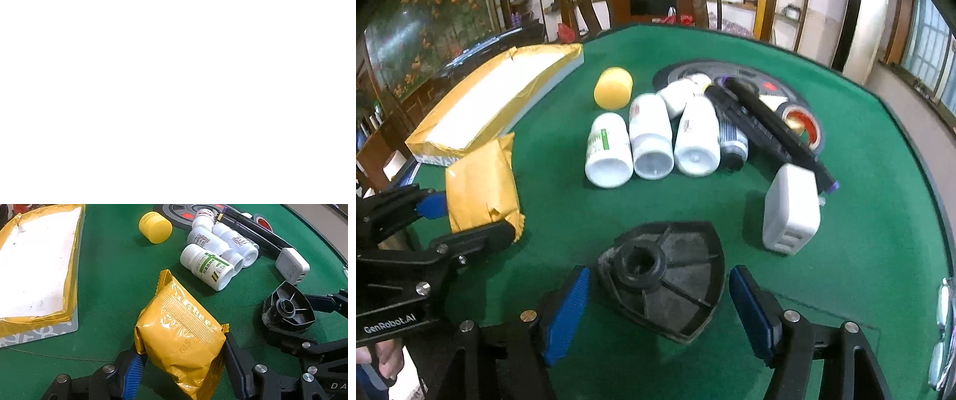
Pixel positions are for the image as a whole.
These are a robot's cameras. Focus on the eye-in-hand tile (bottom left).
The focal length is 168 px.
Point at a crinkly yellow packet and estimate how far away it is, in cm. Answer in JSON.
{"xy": [179, 331], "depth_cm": 9.5}
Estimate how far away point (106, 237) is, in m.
0.245
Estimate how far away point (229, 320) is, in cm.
16.9
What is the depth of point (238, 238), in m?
0.216
